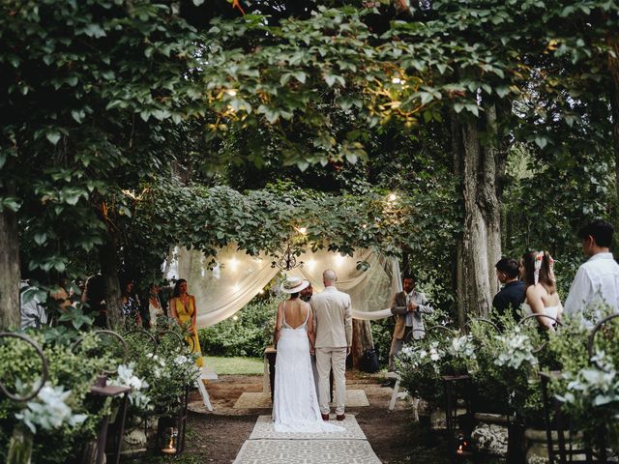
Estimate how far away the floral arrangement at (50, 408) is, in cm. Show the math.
Edges: (30, 431), (71, 392)
Physical span ≈ 27.4 cm
Apparent span = √((71 − 30)² + (431 − 392)²) = 57 px
Focal length ≈ 650 px
Depth = focal length × physical span ÷ apparent span = 650 × 27.4 ÷ 57 = 312.5 cm
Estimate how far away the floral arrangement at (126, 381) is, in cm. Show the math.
Edges: (110, 377), (147, 406)
Physical span ≈ 31.3 cm
Apparent span = √((147 − 110)² + (406 − 377)²) = 47 px
Depth = focal length × physical span ÷ apparent span = 650 × 31.3 ÷ 47 = 432.9 cm
